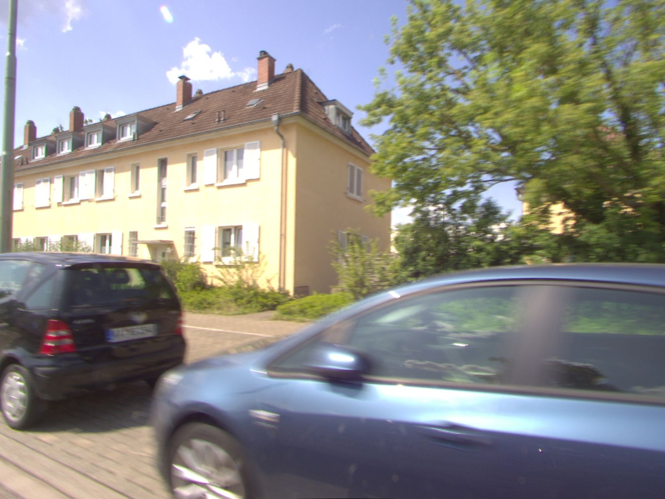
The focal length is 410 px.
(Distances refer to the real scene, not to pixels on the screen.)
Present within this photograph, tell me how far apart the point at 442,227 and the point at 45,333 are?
9194mm

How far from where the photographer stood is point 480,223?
1022 cm

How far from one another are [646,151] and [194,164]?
15.2 m

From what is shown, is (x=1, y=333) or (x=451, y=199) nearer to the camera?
(x=1, y=333)

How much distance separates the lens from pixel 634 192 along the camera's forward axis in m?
9.42

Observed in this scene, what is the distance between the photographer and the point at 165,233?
1718 centimetres

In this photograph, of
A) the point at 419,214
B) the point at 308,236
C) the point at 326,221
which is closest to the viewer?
the point at 419,214

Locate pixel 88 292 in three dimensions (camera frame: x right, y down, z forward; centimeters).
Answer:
(-257, 43, 438)

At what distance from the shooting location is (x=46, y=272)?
13.2ft

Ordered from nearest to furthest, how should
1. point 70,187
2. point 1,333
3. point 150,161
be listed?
point 1,333
point 150,161
point 70,187

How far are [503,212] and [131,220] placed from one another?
15.4 metres

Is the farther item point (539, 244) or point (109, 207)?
point (109, 207)

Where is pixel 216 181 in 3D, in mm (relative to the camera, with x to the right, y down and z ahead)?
(-4433, -2489, 15841)

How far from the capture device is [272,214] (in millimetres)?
14445

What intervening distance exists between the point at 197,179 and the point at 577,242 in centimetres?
1326

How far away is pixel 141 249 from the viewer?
704 inches

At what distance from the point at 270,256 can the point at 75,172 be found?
12962 mm

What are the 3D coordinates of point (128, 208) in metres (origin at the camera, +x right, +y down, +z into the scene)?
(-9.06, -1.75, 18.48)

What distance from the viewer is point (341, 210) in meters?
16.8

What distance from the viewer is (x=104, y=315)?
395 cm

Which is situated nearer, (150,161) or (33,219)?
(150,161)

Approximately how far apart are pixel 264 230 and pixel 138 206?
7.09m

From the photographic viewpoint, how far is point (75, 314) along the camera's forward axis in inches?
147
